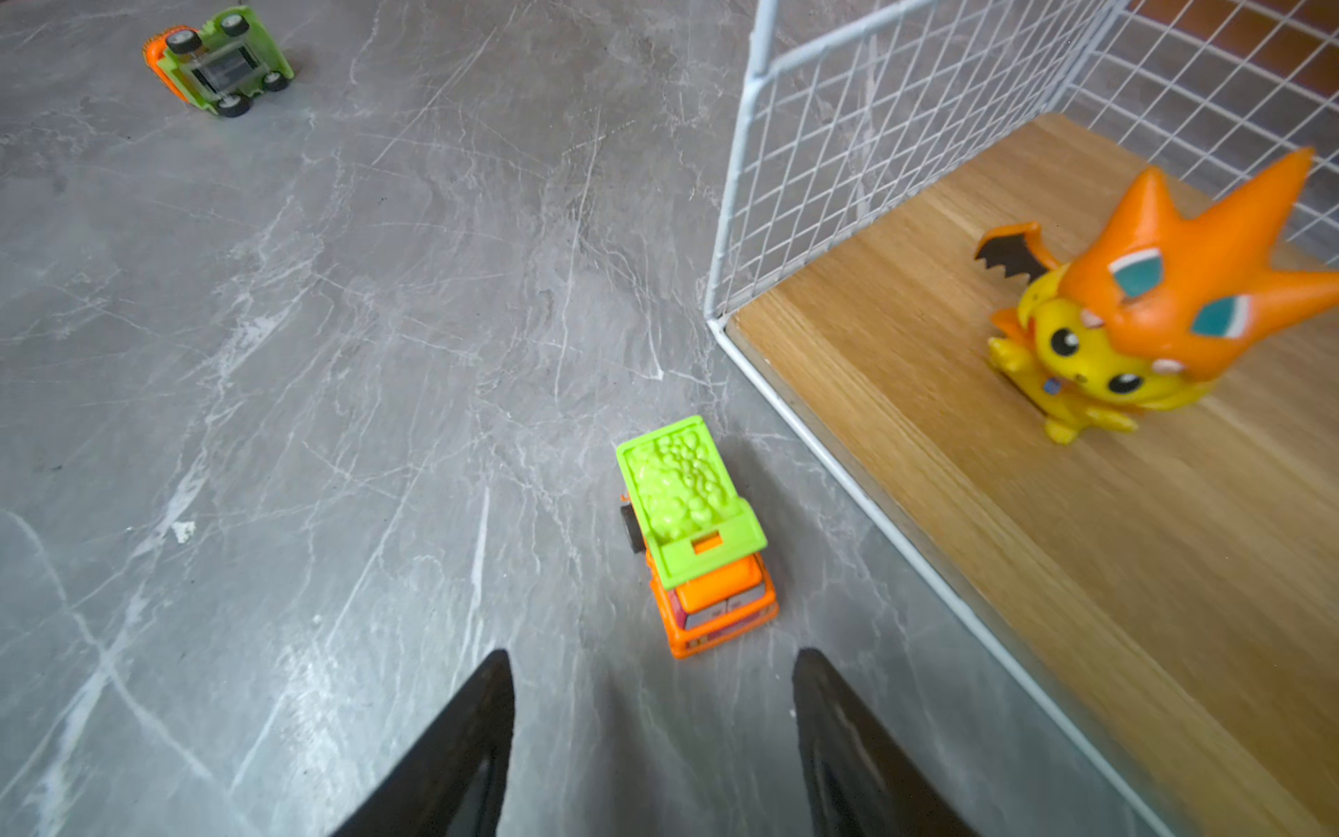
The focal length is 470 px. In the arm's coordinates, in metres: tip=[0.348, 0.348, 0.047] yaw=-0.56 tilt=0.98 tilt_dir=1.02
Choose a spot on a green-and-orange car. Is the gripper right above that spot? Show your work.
Green-and-orange car: at (694, 530)
Spot straight below the gripper: (648, 675)
Gap right in the image ≈ 0.011 m
Gap up in the image ≈ 0.028 m
Image right, in the arm's axes = (cos(yaw), sin(yaw)) = (cos(-0.56), sin(-0.56)) = (0.847, -0.531)
Image up, in the arm's axes = (-sin(yaw), cos(yaw)) = (0.531, 0.847)
Move = gap right * image right + gap up * image up = 0.011 * (0.847, -0.531) + 0.028 * (0.531, 0.847) = (0.024, 0.018) m
Goal = tip + move = (0.348, 0.348) + (0.024, 0.018) = (0.372, 0.366) m
Distance to move = sqrt(0.024^2 + 0.018^2) = 0.030 m
Lined up (within 0.02 m)? 0.030 >= 0.02, so no
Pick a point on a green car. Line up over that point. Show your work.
Green car: at (220, 62)
Spot straight below the gripper: (648, 675)
Gap right in the image ≈ -0.203 m
Gap up in the image ≈ 0.239 m
Image right, in the arm's axes = (cos(yaw), sin(yaw)) = (cos(-0.56), sin(-0.56)) = (0.847, -0.531)
Image up, in the arm's axes = (-sin(yaw), cos(yaw)) = (0.531, 0.847)
Move = gap right * image right + gap up * image up = -0.203 * (0.847, -0.531) + 0.239 * (0.531, 0.847) = (-0.045, 0.310) m
Goal = tip + move = (0.348, 0.348) + (-0.045, 0.310) = (0.303, 0.658) m
Distance to move = sqrt((-0.045)^2 + 0.310^2) = 0.313 m
Lined up before moving (within 0.02 m)? 0.313 >= 0.02, so no
